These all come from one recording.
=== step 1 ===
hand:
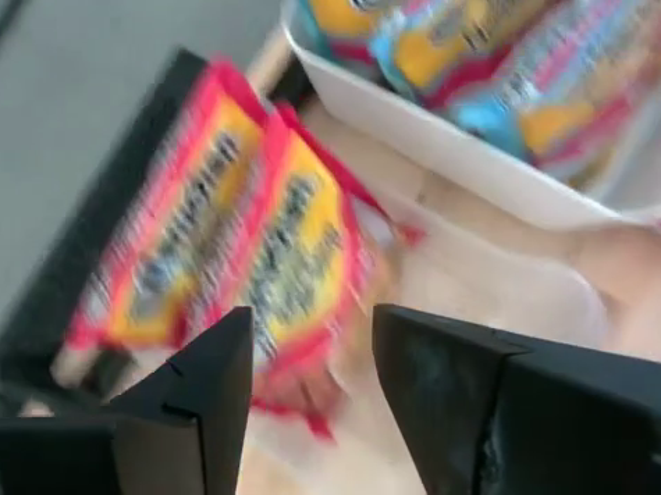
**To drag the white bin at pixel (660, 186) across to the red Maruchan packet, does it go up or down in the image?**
down

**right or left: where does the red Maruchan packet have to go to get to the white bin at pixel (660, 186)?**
right

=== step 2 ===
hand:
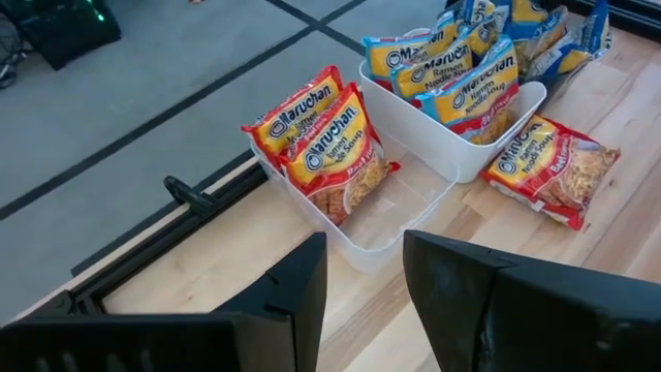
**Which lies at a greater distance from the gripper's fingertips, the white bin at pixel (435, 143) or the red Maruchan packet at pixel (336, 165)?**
white bin

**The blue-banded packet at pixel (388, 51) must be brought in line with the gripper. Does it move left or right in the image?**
left

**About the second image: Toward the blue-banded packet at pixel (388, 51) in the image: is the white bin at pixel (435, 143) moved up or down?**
up

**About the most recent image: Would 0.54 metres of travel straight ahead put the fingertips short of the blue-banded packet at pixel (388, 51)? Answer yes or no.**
no

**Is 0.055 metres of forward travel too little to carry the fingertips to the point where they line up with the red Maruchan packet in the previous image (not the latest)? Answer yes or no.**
yes

